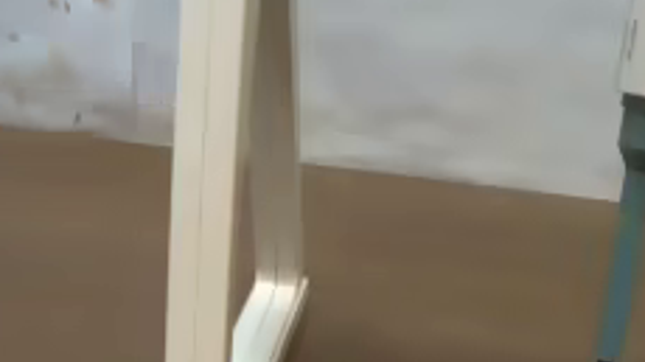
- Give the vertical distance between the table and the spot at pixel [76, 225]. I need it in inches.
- Approximately 0.0 in
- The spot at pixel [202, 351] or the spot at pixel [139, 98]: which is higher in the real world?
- The spot at pixel [202, 351]
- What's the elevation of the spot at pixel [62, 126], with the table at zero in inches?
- Approximately 0.0 in
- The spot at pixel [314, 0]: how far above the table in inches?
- Approximately 4.2 in
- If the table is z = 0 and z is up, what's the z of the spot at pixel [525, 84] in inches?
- Approximately 2.6 in
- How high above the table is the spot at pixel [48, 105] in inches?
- Approximately 0.7 in
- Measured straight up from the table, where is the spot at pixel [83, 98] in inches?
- Approximately 1.0 in
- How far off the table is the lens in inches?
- Approximately 10.0 in
